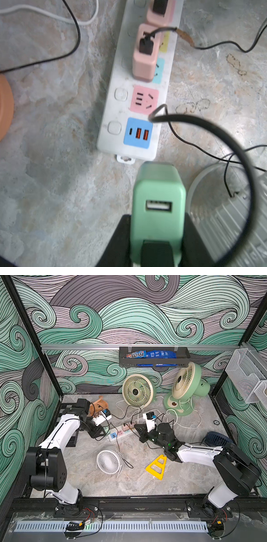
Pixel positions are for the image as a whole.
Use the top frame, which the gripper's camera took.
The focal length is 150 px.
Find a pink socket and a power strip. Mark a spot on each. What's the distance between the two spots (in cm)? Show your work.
Pink socket: at (144, 99), depth ≈ 19.8 cm
Power strip: at (115, 110), depth ≈ 19.2 cm
Offset across the image ≈ 4.0 cm
Depth offset = 19.8 − 19.2 = 0.6 cm
Straight-line distance = √(offset across the image² + depth offset²) = √(4.0² + 0.6²) = 4.0 cm
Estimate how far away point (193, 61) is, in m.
0.24
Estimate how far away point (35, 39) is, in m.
0.21
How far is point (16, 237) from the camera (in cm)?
19.8
